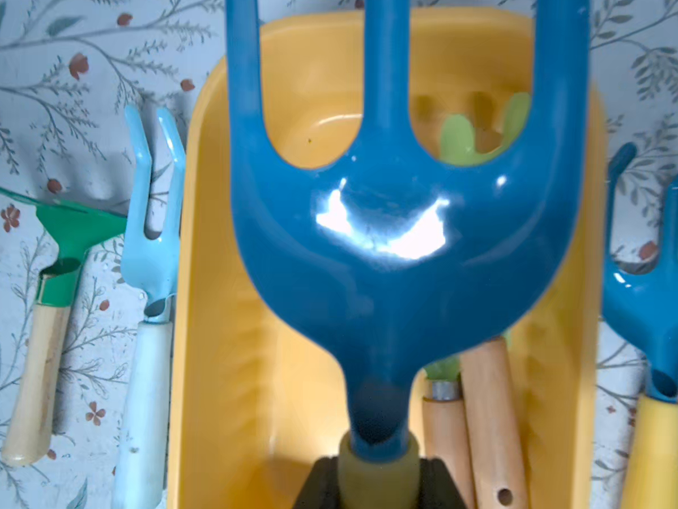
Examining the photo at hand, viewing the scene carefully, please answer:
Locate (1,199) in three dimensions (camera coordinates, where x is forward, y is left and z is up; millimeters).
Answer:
(302, 234, 35)

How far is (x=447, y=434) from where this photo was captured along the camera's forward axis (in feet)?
0.60

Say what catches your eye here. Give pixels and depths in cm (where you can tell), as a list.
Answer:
- storage box (214, 339): 19.1 cm
- hand rake (387, 233)

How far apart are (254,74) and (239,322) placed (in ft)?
0.49

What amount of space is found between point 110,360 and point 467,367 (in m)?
0.23

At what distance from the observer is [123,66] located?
0.28 m

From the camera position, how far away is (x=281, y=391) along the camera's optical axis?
9.15 inches

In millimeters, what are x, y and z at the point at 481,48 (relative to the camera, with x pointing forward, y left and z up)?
(158, -62, 82)

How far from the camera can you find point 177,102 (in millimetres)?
264

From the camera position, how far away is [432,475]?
0.08 metres

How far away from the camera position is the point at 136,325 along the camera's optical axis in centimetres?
26.8

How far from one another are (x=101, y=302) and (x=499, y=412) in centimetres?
25.8

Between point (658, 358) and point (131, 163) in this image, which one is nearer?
point (658, 358)

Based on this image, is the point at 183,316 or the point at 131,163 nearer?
the point at 183,316

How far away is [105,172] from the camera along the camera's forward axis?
278 mm

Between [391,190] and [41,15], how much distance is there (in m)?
0.34

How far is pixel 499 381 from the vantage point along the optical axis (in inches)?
6.76

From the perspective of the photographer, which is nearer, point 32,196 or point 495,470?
point 495,470
